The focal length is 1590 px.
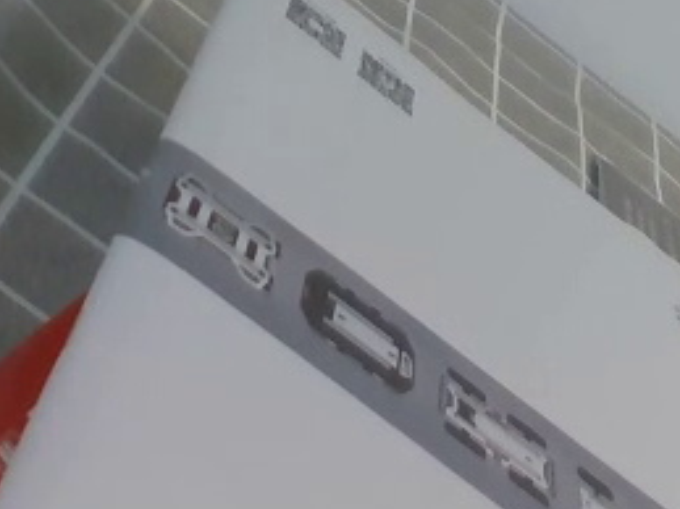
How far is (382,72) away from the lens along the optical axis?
44.3 centimetres

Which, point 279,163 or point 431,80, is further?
point 431,80

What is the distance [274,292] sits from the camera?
0.315 metres

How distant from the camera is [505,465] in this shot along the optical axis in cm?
33.0

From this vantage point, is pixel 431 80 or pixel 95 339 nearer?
pixel 95 339

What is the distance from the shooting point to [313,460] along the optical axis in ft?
0.935

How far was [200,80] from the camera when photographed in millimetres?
360

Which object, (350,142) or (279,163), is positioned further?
(350,142)

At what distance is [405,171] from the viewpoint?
1.323 feet

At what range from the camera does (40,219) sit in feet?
1.259

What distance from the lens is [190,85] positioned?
1.170 ft

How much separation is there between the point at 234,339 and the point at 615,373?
0.140 m

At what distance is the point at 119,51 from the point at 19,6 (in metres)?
0.037

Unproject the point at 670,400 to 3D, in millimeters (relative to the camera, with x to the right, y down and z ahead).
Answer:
(84, 37, 413)

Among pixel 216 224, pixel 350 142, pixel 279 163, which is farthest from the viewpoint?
pixel 350 142

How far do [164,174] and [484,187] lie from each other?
13.7 centimetres

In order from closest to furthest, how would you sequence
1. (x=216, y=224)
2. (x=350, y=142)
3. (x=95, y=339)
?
(x=95, y=339) < (x=216, y=224) < (x=350, y=142)

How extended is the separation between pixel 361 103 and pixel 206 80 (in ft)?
0.214

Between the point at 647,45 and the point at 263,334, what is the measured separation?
1.736 ft

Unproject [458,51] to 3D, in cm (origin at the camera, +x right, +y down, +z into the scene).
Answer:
(5.1, -8.7, 67.9)

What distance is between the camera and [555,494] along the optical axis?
0.336 m

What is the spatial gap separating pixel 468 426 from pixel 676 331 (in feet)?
0.458

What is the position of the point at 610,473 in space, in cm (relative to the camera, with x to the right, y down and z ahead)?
(6.0, 4.8, 36.0)
